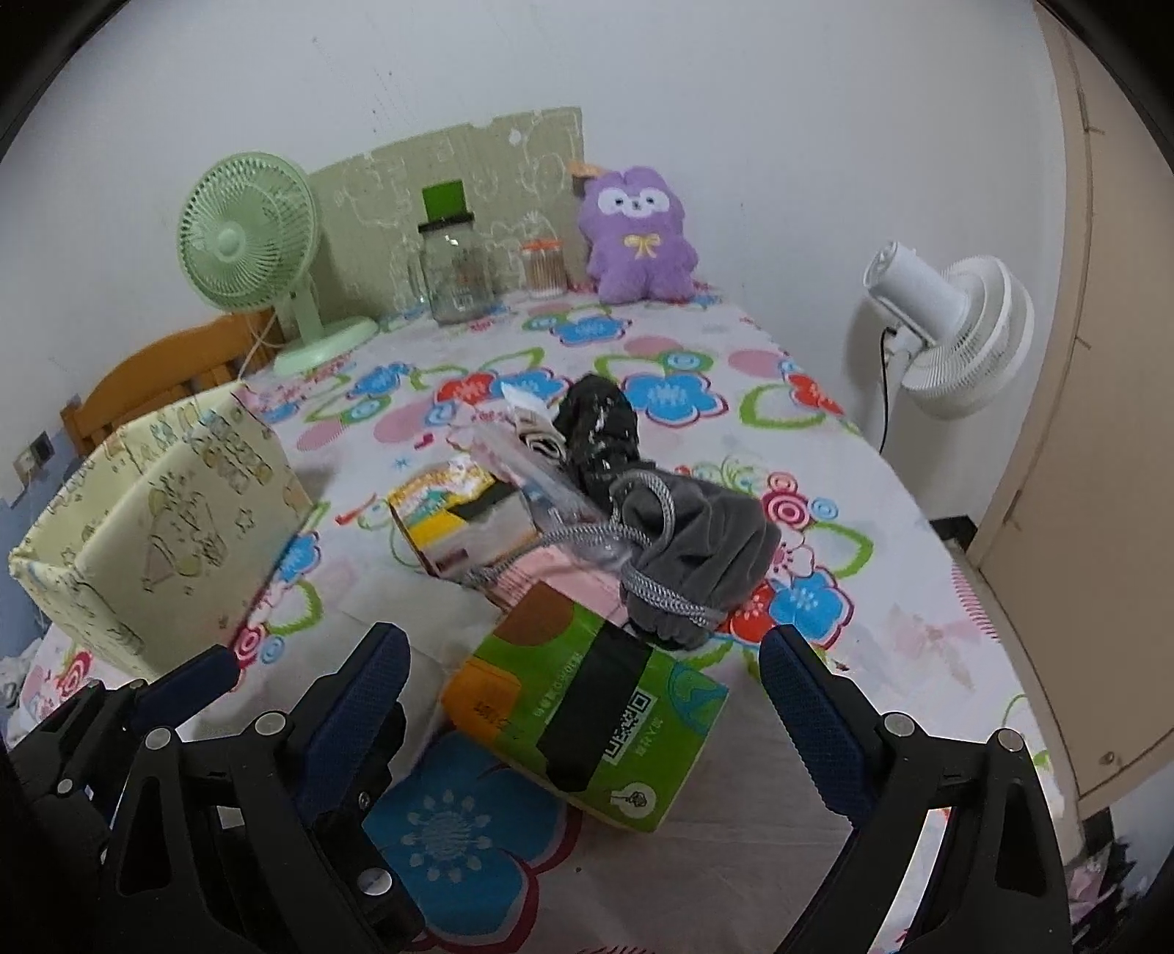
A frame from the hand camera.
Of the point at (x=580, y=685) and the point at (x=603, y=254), the point at (x=603, y=254) is higher.
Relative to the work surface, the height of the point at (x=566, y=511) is 3 centimetres.
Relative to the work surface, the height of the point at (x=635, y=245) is 7 centimetres.
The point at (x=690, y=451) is 0 centimetres above the work surface.
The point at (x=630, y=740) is 3 centimetres above the work surface.
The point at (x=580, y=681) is 3 centimetres above the work surface.
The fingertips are 4 centimetres off the work surface.
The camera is 15 centimetres above the work surface.
